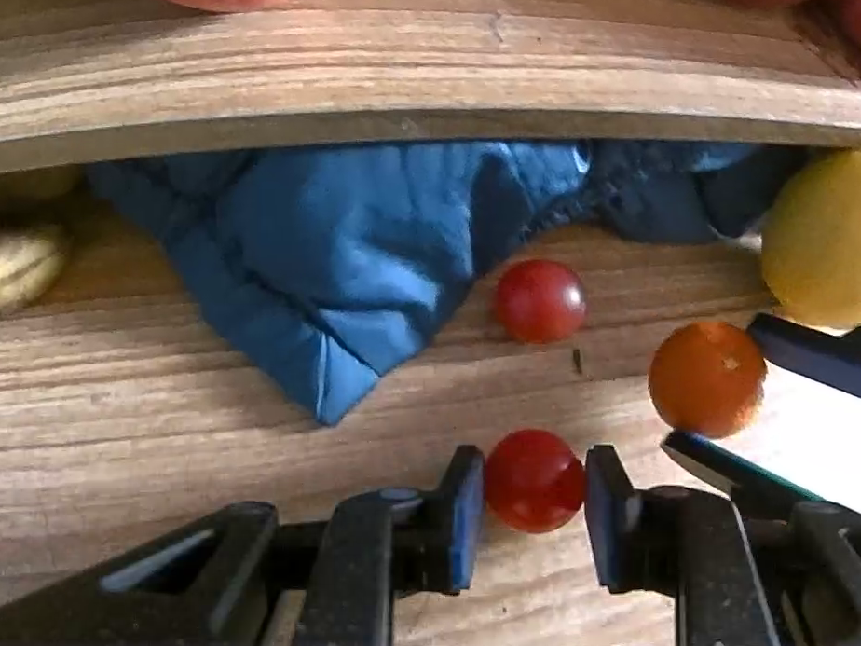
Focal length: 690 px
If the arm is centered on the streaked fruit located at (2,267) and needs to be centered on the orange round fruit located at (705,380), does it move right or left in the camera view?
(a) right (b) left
a

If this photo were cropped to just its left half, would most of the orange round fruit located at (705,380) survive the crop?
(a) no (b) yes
a

